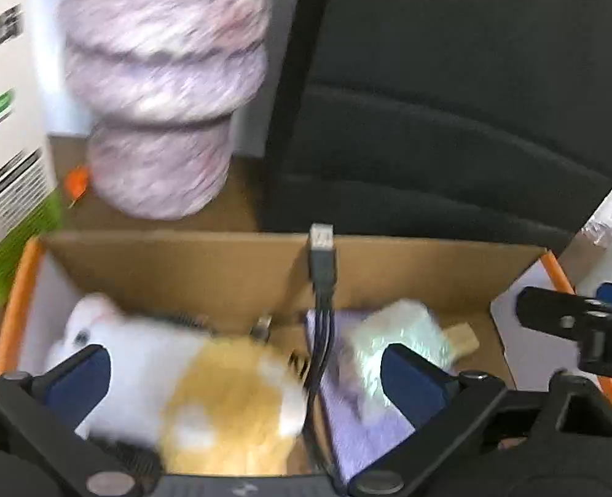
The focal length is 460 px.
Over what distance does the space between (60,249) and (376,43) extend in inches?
7.68

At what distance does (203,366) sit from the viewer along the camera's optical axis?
17.7cm

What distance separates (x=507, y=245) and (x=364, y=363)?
5.06 inches

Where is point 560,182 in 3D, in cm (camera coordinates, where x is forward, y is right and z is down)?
(29.6, 18.7, -4.6)

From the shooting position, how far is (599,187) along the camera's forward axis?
0.970ft

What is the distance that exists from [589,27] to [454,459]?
26.2cm

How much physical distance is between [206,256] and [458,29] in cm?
18.2

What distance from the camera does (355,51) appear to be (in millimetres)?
227

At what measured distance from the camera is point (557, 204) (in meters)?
0.312

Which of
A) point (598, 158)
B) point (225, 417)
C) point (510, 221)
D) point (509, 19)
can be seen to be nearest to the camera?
point (225, 417)

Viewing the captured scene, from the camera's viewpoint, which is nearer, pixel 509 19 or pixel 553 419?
pixel 553 419

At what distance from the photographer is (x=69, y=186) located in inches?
12.08

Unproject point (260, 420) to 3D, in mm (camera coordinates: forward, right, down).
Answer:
(172, -16, 68)

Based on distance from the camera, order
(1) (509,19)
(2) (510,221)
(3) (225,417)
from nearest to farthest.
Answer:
(3) (225,417)
(1) (509,19)
(2) (510,221)

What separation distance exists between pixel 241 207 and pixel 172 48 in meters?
0.160

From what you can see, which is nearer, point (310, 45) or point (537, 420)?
point (537, 420)

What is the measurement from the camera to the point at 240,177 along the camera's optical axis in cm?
36.7

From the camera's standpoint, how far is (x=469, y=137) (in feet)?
0.899

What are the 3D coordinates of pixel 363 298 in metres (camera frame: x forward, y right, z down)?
(0.289, 0.037, 0.032)

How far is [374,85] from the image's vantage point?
0.243 m

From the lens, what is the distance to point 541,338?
28.7 centimetres

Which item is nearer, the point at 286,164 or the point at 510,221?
the point at 286,164

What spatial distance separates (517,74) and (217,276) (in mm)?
211
